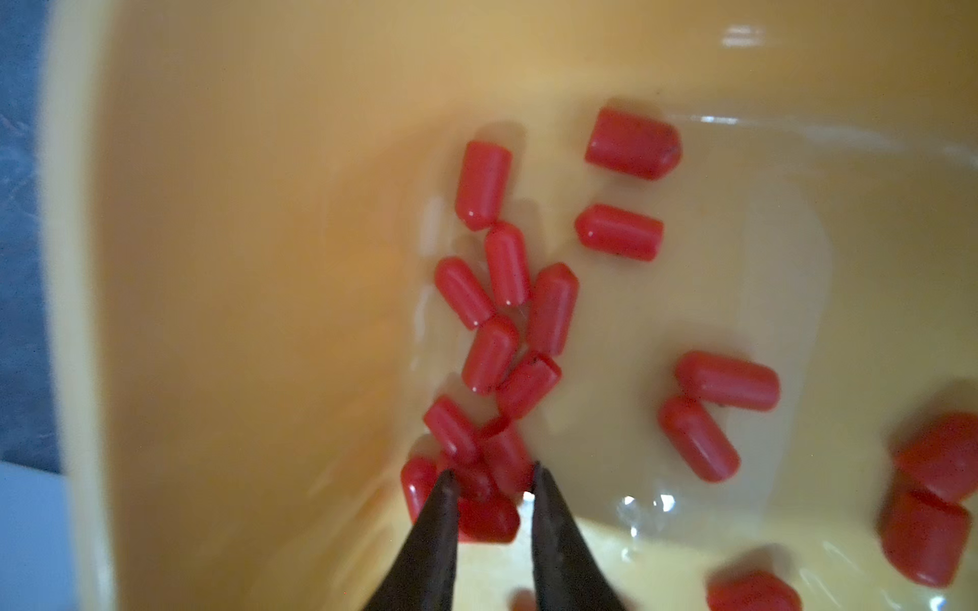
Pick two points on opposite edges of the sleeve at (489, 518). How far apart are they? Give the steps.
Real size ≈ 1.2 cm
Edges: (489, 498), (489, 543)
Size in pixels = 543 - 498 = 45 px
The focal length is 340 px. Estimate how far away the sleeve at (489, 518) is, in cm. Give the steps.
Distance from the camera = focal length * real size / size in pixels = 340 * 1.2 / 45 = 9.1 cm
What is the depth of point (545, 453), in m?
0.093
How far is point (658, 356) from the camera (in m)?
0.083
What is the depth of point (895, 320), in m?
0.073
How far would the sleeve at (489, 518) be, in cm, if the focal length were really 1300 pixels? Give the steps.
Distance from the camera = focal length * real size / size in pixels = 1300 * 1.2 / 45 = 34.7 cm
